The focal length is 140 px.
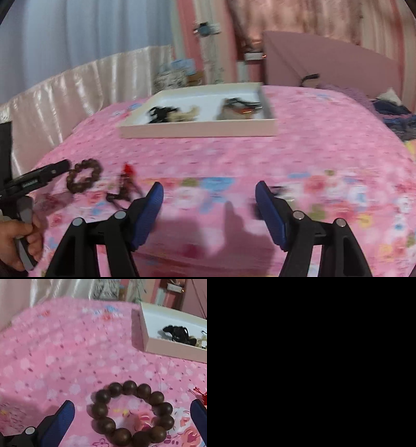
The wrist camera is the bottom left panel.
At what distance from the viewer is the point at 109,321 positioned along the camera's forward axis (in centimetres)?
33.3

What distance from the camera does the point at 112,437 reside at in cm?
12.6

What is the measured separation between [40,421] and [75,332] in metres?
0.181

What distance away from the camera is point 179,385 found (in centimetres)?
19.3

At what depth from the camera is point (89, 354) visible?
0.774 feet

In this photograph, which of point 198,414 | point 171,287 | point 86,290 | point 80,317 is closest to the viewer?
point 198,414

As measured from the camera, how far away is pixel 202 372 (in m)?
0.220

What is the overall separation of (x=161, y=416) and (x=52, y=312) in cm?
35.6

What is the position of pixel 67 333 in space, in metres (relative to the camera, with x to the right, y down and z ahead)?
(-0.071, -0.056, 0.262)

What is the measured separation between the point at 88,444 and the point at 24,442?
0.081 metres

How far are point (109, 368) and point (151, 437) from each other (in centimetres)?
12.0

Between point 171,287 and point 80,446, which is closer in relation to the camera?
point 80,446

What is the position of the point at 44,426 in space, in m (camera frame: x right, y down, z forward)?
(-0.038, 0.038, 0.075)

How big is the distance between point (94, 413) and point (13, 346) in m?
0.197

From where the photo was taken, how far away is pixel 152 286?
45.07 inches

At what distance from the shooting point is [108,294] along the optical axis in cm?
86.6

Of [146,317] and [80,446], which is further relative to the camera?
[146,317]

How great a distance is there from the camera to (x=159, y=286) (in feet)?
3.701

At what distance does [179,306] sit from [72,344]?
1.294 meters

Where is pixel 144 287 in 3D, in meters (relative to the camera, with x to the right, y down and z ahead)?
(0.356, -0.723, 1.161)

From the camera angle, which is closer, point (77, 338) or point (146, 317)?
point (77, 338)

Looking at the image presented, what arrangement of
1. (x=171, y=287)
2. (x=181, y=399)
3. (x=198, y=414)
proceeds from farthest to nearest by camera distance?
(x=171, y=287) > (x=181, y=399) > (x=198, y=414)

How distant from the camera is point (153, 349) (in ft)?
0.809
